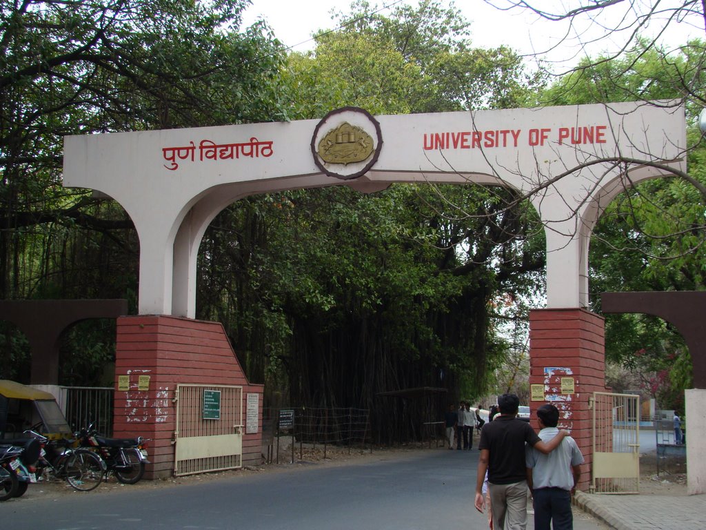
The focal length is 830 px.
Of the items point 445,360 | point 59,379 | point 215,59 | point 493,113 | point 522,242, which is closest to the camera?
point 493,113

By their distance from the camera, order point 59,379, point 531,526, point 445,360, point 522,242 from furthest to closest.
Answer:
point 445,360 → point 522,242 → point 59,379 → point 531,526

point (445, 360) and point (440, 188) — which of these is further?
point (445, 360)

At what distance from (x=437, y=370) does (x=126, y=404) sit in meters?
17.6

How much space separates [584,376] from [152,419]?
671 cm

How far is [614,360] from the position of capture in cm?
2419

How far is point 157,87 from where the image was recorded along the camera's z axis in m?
15.4

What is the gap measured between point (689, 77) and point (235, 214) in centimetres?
1009

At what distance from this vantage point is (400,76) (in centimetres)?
2733

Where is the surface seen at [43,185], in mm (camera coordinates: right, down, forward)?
(-6269, -1614, 16922)

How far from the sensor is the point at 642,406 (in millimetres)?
50594

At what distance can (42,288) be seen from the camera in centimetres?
1880

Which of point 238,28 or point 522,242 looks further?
point 522,242

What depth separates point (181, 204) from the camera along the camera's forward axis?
13961 millimetres

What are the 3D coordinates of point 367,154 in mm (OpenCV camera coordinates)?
(222, -1738, 13109)

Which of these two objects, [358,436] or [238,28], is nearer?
[238,28]

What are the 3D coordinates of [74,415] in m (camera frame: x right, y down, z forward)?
(-5.25, 2.83, 15.75)

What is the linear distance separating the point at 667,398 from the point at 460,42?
20.9 meters

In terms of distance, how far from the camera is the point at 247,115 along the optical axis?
48.9 feet

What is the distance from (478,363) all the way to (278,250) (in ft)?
42.4

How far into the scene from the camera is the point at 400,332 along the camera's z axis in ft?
86.8

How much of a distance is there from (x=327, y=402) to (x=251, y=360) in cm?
413

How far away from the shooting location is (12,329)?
18.6m
